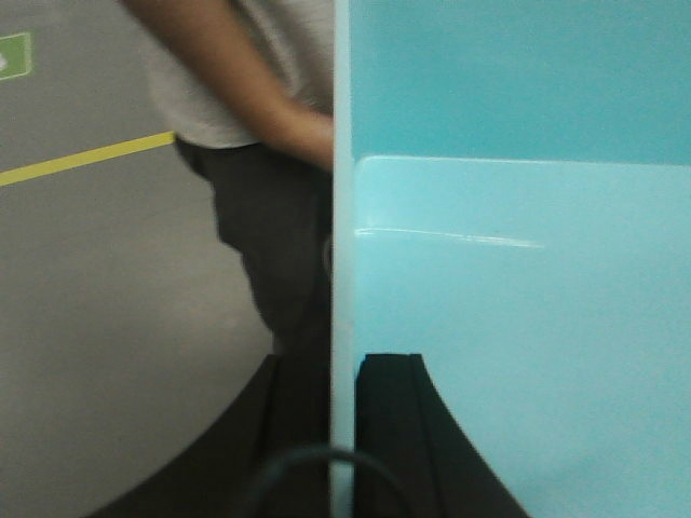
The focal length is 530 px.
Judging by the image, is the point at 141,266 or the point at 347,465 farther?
the point at 141,266

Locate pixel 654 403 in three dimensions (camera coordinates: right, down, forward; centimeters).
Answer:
(12.6, 6.6, 21.2)

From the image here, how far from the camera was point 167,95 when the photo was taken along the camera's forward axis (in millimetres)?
583

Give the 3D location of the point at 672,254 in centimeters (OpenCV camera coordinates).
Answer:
(14.1, 0.8, 22.5)

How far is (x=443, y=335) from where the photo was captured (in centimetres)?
21.1

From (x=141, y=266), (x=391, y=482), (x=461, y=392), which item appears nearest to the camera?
(x=391, y=482)

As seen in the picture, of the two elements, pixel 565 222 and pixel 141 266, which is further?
pixel 141 266

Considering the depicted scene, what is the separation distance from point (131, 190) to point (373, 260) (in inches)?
61.37

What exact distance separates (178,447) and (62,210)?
838 millimetres

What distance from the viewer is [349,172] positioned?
14.1cm

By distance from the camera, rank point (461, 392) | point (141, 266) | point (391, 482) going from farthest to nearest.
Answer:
point (141, 266), point (461, 392), point (391, 482)

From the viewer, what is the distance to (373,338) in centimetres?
21.4

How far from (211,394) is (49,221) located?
30.25 inches

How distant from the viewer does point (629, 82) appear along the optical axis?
0.235 m

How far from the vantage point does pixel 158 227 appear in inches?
61.17

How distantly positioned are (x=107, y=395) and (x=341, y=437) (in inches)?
51.82

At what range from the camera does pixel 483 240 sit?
228 mm

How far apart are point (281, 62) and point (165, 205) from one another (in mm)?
1172

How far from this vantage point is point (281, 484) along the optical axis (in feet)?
0.264

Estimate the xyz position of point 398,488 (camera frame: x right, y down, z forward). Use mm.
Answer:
(9, 36, 76)

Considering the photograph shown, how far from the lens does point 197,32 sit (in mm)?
443

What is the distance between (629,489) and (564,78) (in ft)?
0.539

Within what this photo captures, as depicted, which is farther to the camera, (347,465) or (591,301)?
(591,301)
